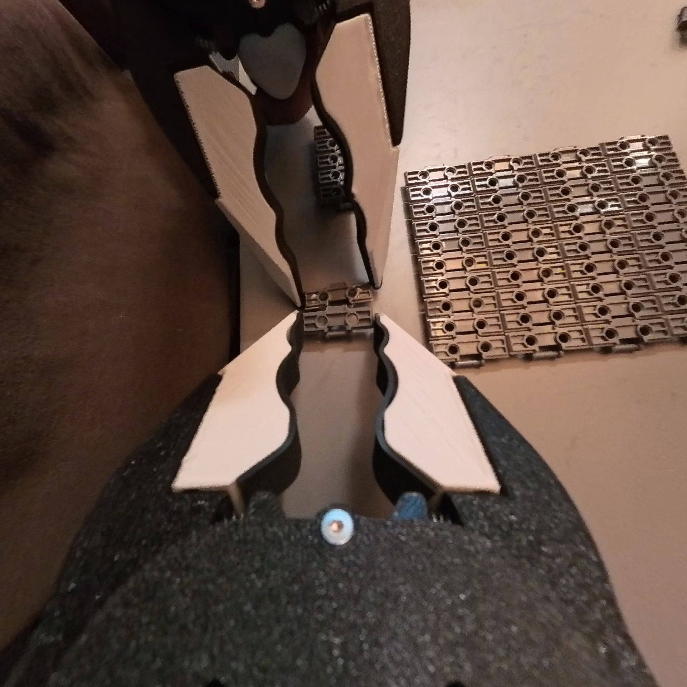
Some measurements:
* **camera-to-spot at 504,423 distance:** 7.7 cm
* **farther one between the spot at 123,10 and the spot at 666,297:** The spot at 666,297
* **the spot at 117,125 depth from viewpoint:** 16.3 cm
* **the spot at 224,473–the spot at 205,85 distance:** 13.1 cm
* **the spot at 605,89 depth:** 18.8 cm
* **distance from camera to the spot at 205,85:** 10.4 cm
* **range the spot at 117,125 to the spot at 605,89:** 30.2 cm
